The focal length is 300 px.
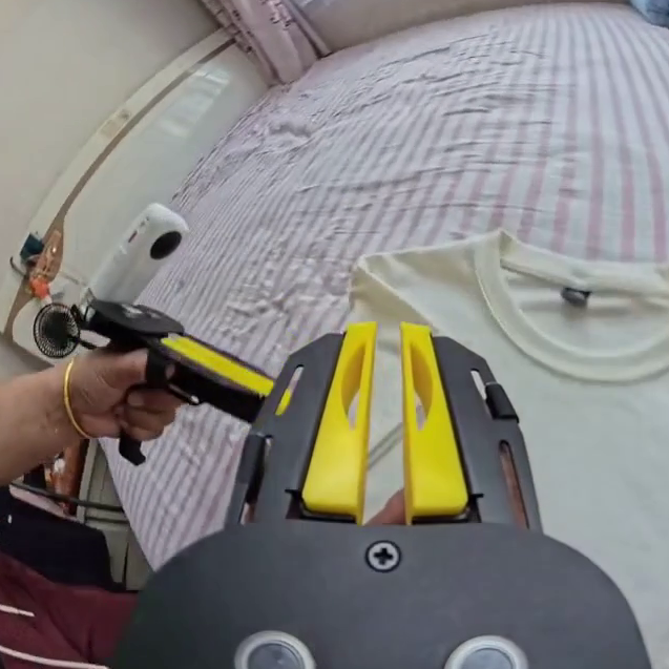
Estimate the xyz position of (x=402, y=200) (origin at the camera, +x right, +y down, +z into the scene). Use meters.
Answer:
(0.110, -0.228, 0.457)

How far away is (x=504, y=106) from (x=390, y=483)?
2.174 ft

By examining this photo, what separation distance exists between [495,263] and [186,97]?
2.074 metres

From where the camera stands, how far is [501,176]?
1.131ft

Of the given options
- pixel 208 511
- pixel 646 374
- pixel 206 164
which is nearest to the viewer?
pixel 646 374

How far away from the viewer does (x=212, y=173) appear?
1250 mm

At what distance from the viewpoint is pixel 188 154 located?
1.490 m

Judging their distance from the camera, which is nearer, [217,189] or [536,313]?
[536,313]

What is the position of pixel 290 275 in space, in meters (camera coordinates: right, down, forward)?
(-0.085, -0.111, 0.553)

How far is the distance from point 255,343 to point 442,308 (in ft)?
1.122

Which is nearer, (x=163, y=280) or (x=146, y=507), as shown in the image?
(x=146, y=507)

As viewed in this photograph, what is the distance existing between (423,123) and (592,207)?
424 mm

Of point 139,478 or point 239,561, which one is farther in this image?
point 139,478

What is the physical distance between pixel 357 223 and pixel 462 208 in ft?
0.647

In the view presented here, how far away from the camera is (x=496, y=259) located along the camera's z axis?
287 mm

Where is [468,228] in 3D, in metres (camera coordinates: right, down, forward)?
(0.175, -0.143, 0.348)

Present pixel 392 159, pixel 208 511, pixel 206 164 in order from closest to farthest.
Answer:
pixel 208 511
pixel 392 159
pixel 206 164

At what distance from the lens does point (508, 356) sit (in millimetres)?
255

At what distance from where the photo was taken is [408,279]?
1.192ft

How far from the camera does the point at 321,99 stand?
973mm

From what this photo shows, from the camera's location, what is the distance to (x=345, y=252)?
1.613 ft

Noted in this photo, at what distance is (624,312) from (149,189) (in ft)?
6.531

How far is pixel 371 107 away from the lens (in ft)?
2.265
